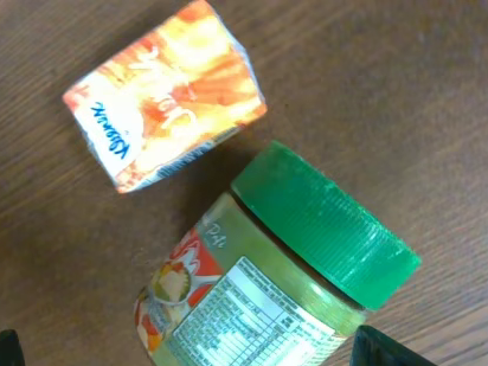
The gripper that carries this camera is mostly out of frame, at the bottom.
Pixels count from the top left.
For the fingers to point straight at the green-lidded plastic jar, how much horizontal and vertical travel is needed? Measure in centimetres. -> 2.5 right, 0.4 up
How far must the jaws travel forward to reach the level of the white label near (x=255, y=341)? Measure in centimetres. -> 1.7
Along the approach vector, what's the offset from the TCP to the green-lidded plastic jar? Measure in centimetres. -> 2.2
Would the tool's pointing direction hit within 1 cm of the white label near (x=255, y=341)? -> no
